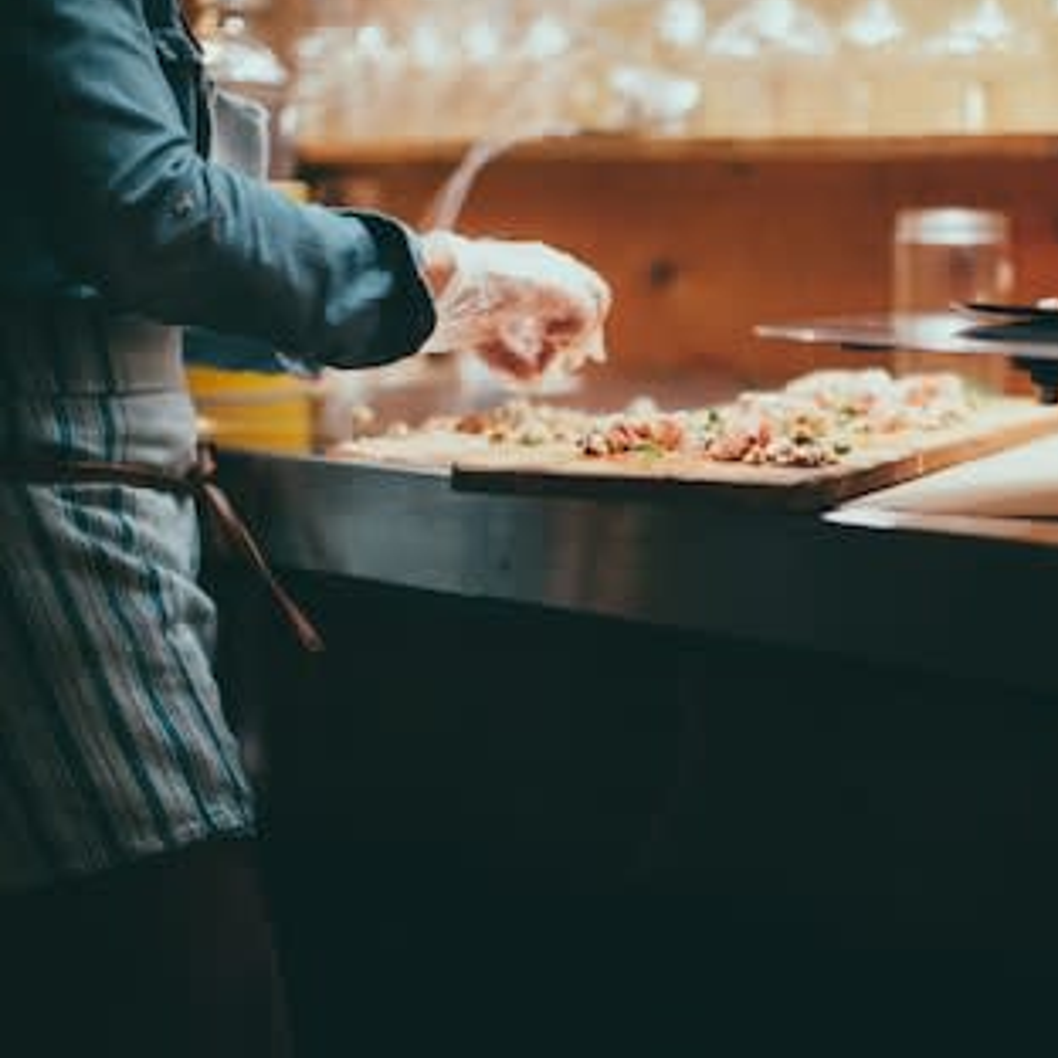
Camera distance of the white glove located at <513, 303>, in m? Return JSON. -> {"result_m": 1.63}
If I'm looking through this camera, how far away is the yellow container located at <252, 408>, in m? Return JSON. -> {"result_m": 1.86}
